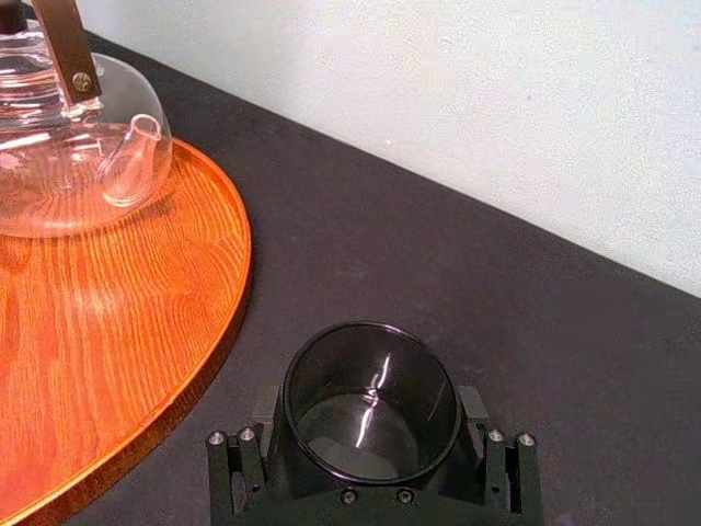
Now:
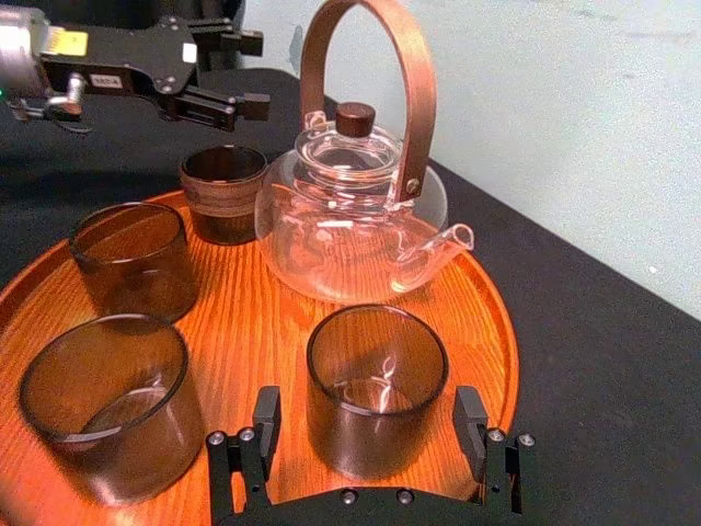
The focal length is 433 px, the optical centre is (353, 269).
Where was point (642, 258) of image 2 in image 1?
[376, 131]
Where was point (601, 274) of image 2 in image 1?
[345, 154]
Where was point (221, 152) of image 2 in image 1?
out of view
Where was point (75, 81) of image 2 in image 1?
out of view
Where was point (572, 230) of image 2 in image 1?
[318, 118]
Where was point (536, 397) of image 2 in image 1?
[278, 275]
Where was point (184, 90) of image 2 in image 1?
out of view
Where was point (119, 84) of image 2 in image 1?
out of view
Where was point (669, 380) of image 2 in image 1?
[397, 232]
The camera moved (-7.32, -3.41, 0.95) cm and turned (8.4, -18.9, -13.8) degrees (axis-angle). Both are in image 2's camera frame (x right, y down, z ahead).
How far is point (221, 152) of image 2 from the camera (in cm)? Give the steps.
In image 1: out of view, so can't triangulate
Estimated depth ≈ 37.5 cm
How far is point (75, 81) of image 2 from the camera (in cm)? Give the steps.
In image 1: out of view, so can't triangulate
Estimated depth ≈ 29.8 cm
